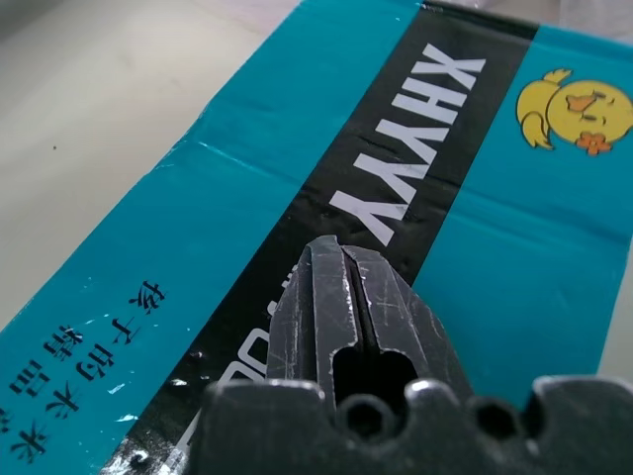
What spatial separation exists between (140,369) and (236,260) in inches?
1.65

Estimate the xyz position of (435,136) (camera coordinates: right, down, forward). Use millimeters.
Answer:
(43, -36, 140)

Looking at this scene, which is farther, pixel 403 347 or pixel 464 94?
pixel 464 94

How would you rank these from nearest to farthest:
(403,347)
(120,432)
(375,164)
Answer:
(403,347) → (120,432) → (375,164)

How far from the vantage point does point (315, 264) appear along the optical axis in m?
0.078

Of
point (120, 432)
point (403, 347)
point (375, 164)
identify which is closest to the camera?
point (403, 347)

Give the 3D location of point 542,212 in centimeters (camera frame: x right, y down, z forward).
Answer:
(7.3, -0.8, 12.5)

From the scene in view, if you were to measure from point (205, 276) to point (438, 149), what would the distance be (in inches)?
3.55

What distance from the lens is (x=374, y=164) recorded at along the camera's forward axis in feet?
0.449

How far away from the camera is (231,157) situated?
14.4 cm

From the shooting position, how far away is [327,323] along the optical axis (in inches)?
2.58

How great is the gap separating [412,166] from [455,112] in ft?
0.097

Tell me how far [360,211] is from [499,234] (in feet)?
0.145

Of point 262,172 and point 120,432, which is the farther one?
point 262,172

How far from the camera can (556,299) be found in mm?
112

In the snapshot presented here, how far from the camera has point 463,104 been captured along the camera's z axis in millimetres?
145

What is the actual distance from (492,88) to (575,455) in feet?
0.434

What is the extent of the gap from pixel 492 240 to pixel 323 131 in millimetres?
70

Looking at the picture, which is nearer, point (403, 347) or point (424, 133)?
point (403, 347)

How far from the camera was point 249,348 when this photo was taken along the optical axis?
0.110m

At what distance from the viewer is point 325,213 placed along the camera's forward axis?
0.423ft

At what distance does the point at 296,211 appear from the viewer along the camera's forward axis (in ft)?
0.430

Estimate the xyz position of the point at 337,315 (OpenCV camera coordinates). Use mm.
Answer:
(4, 14, 67)
